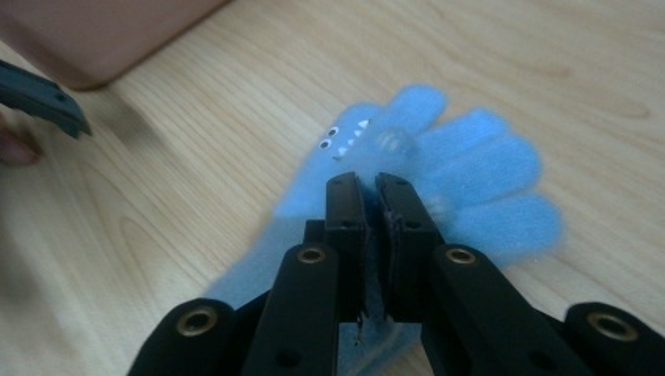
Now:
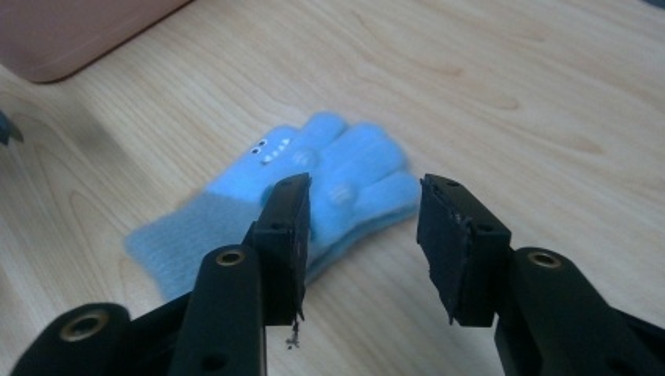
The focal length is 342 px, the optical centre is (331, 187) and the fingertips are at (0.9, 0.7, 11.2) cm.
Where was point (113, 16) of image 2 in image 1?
[160, 12]
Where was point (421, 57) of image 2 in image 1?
[517, 55]
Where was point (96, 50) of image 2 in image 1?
[140, 51]
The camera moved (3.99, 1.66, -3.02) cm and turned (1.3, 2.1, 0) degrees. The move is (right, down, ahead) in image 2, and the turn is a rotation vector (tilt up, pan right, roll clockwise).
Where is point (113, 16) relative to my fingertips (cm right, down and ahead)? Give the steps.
Match in image 1: (160, 12)
Lens distortion: small
Corrected for the turn = (160, 12) rotated by (-1.3, -2.1, 0) degrees = (146, 18)
Shift in x = 146 - 113 = 33 px
Pixels from centre = 146 - 331 = -185 px
Depth = (focal length · move right - pixels from centre · move ahead) / shift = (342 · 3.99 - (-185) · (-3.02)) / 33 = (1364.58 - 558.7) / 33 = 805.88 / 33 = 24.4 cm
Right of the camera ≈ -15.8 cm
Down from the camera ≈ -12.4 cm
Offset = (right, down, depth) - fingertips = (-15.8, -12.4, 24.4) - (0.9, 0.7, 11.2) = (-16.7, -13.1, 13.2) cm
Between the fingers? no
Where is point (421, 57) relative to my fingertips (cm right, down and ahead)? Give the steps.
Match in image 1: (517, 55)
Lens distortion: small
Corrected for the turn = (517, 55) rotated by (-1.3, -2.1, 0) degrees = (500, 66)
Shift in x = 500 - 421 = 79 px
Pixels from centre = 500 - 331 = 169 px
Depth = (focal length · move right - pixels from centre · move ahead) / shift = (342 · 3.99 - 169 · (-3.02)) / 79 = (1364.58 - (-510.38)) / 79 = 1874.96 / 79 = 23.7 cm
Right of the camera = (x - centre x) · depth / focal length = (421 - 331) · 23.7 / 342 = 6.2 cm
Down from the camera = (y - centre y) · depth / focal length = (57 - 187) · 23.7 / 342 = -9.0 cm
Offset = (right, down, depth) - fingertips = (6.2, -9.0, 23.7) - (0.9, 0.7, 11.2) = (5.3, -9.7, 12.5) cm
Between the fingers? no
